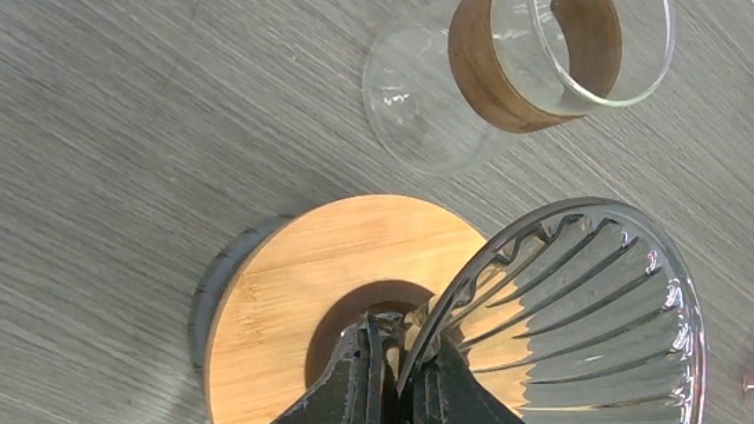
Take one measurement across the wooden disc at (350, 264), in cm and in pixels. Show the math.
Physical span ≈ 9.5 cm
Opposite edges: (203, 378), (431, 203)
Apparent span = √((431 - 203)² + (378 - 203)²) = 287 px
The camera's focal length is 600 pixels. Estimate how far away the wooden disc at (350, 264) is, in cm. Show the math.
Depth = focal length · physical span / apparent span = 600 · 9.5 / 287 = 19.9 cm
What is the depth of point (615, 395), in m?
0.173
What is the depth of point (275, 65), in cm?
29.5
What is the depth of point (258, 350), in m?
0.185
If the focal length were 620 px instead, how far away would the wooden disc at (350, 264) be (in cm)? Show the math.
Depth = focal length · physical span / apparent span = 620 · 9.5 / 287 = 20.5 cm
